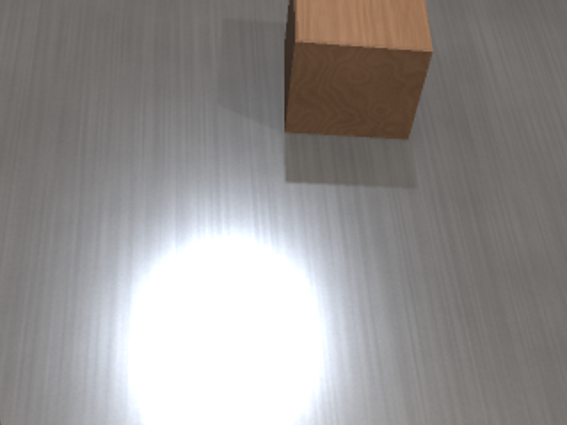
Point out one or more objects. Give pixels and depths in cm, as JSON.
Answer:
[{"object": "block", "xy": [354, 47], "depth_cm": 25.6}]

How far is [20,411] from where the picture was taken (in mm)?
226

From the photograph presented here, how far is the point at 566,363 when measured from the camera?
243 millimetres

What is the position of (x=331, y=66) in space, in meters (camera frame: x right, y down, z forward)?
(0.014, -0.043, 0.262)

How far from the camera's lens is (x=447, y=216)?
0.271 meters

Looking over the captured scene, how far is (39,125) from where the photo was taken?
0.280 metres

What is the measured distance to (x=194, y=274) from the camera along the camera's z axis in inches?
9.93

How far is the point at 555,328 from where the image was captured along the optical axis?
25.0 cm

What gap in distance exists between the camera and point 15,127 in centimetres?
27.9

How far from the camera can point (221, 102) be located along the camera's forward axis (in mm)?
292
